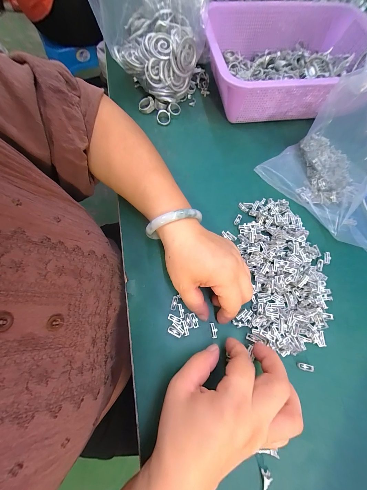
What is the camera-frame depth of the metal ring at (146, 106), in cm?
33.8
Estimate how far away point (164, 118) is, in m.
0.328
